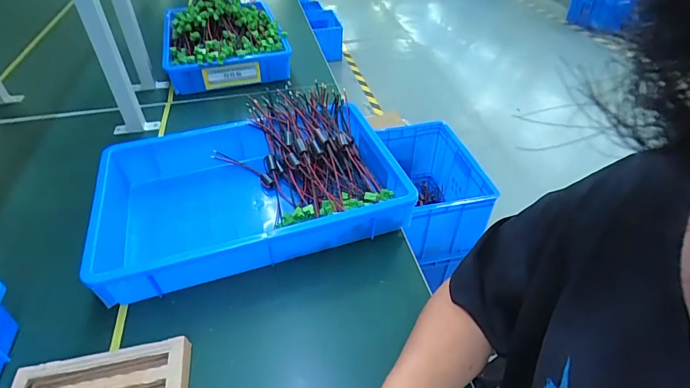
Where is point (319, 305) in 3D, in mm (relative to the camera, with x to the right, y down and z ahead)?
(-33, 145, 526)

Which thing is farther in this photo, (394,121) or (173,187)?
(394,121)

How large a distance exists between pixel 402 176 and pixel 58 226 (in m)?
0.591

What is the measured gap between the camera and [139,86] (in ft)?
2.842

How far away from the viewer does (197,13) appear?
83.6cm

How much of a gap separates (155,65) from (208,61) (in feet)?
0.476

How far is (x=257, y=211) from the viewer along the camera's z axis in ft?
2.076

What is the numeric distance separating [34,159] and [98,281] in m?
0.437

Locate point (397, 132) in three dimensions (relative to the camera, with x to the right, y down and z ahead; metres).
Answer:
(0.164, -0.192, 1.258)

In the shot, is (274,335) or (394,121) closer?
(274,335)

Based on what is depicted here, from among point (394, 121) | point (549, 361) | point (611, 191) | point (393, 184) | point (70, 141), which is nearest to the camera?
point (611, 191)

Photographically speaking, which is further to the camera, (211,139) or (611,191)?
(211,139)

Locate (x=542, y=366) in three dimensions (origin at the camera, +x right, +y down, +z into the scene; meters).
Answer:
(0.162, 0.141, 0.331)

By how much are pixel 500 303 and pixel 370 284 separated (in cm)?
20.0

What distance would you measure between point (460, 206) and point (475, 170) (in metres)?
0.177

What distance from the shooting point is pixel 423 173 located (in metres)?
1.369

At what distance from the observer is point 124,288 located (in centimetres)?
48.2

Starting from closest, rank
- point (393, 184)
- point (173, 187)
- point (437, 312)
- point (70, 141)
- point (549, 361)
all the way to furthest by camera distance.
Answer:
point (549, 361) → point (437, 312) → point (393, 184) → point (173, 187) → point (70, 141)

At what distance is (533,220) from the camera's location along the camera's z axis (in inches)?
14.32

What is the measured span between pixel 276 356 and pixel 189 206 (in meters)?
0.287

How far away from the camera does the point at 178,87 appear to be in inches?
32.91

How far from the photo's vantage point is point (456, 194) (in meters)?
1.232

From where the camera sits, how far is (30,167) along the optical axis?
0.733 metres
